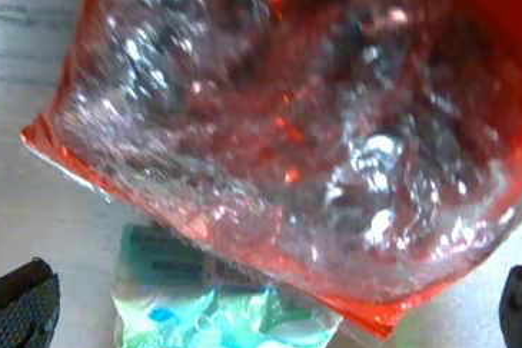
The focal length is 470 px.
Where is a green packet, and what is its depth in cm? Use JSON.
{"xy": [198, 312], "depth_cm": 13.9}
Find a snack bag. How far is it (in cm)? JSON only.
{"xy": [378, 32], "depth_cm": 5.9}
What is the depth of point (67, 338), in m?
0.269
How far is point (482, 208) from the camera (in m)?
0.073
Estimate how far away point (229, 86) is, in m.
0.070
